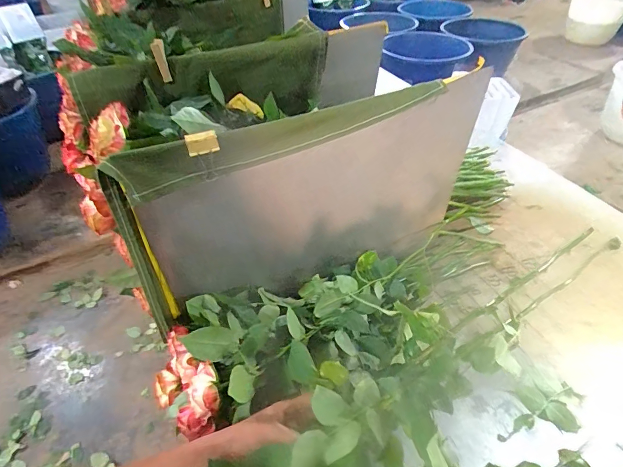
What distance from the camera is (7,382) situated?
57.69 inches

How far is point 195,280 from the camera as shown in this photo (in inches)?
21.57

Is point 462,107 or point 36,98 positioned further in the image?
point 36,98

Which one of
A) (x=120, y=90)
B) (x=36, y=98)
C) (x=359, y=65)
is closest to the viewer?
(x=120, y=90)

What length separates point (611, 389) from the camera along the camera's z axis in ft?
1.931

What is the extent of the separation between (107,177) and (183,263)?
0.177 m

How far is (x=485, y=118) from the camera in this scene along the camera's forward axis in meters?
1.556

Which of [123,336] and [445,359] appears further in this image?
[123,336]

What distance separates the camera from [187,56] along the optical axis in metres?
0.605

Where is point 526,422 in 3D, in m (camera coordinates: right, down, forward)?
(0.311, 0.273, 0.550)

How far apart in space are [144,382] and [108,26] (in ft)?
3.866

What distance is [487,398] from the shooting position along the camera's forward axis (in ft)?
1.923

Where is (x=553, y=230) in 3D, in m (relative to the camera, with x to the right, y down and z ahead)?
(0.550, -0.006, 0.866)

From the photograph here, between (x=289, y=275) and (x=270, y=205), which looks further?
(x=289, y=275)

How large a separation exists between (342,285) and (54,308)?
63.14 inches

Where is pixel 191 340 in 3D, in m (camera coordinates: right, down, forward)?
(-0.161, 0.144, 0.511)

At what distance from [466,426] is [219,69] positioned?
687 millimetres

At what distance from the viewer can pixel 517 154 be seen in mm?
1118

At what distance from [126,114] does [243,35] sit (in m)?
0.560

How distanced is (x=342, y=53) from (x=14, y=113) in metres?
1.943

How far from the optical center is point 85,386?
4.616 feet

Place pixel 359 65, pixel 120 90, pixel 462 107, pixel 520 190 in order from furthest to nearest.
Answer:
1. pixel 520 190
2. pixel 359 65
3. pixel 120 90
4. pixel 462 107

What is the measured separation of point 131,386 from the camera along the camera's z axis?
1375 mm
